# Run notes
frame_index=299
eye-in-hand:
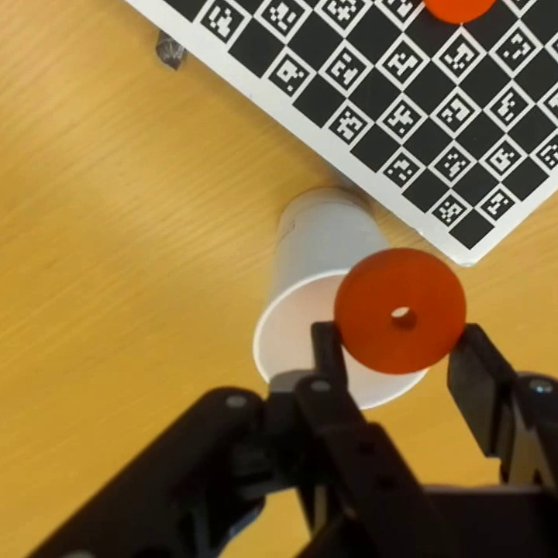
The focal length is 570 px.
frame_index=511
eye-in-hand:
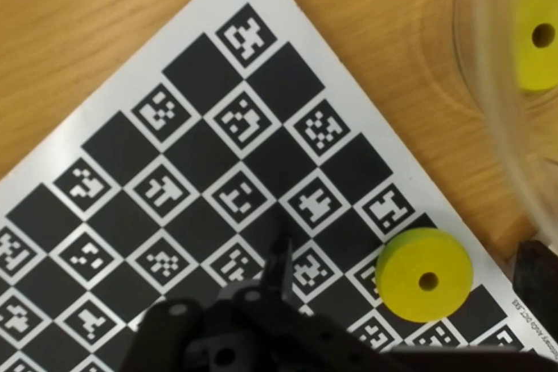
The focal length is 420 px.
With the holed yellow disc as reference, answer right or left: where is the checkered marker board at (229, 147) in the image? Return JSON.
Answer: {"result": "left"}
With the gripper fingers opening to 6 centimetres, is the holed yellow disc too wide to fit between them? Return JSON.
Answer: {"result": false}
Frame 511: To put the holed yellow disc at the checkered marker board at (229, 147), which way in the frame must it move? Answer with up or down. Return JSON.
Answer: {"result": "up"}
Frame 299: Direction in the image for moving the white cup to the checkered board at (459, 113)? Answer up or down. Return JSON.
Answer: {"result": "up"}
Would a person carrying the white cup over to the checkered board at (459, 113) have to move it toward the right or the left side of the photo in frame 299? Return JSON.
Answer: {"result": "right"}
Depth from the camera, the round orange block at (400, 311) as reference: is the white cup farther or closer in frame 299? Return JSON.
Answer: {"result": "farther"}
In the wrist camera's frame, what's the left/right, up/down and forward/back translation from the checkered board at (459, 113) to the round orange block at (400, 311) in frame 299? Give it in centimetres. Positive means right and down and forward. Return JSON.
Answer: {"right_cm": -5.6, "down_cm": 9.6, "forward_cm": -13.7}
